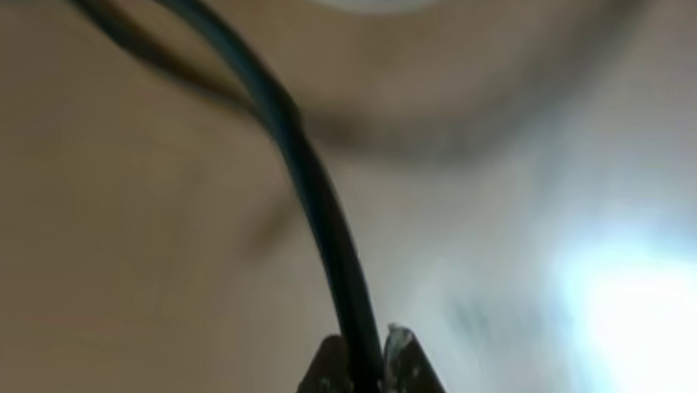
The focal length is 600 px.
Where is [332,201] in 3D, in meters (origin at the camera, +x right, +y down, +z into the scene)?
(-0.005, 0.001, 0.179)

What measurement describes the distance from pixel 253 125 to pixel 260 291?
55 millimetres

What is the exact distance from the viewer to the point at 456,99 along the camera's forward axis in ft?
0.53

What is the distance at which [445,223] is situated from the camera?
177mm

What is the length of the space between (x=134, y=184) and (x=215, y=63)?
0.158 feet

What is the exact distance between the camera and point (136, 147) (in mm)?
183

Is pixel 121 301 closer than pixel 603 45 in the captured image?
No

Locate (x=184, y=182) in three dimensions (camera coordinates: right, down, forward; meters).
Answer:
(-0.050, -0.004, 0.185)

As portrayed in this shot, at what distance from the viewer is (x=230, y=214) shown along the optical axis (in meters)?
0.19

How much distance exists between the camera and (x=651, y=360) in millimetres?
183

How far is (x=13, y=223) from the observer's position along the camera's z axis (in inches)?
7.87

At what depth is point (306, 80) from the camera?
0.548ft

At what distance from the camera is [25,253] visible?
0.20 m

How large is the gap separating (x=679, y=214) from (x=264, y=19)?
126mm

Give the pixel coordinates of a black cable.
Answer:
[293, 147]

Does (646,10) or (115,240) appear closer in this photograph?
(646,10)

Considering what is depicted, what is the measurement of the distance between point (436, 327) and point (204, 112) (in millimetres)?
97

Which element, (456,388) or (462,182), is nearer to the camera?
(462,182)
